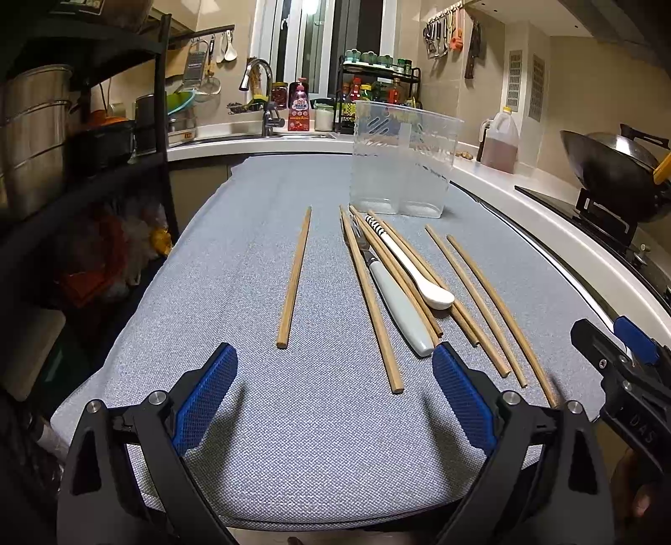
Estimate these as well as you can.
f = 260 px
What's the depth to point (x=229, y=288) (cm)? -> 19.3 cm from the camera.
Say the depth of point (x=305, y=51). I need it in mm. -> Approximately 1011 mm.
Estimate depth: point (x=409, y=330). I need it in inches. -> 6.3 in.
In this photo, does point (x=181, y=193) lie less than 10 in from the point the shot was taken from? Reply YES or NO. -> NO
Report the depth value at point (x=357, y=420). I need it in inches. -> Approximately 4.5 in.
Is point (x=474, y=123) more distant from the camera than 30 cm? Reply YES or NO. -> YES
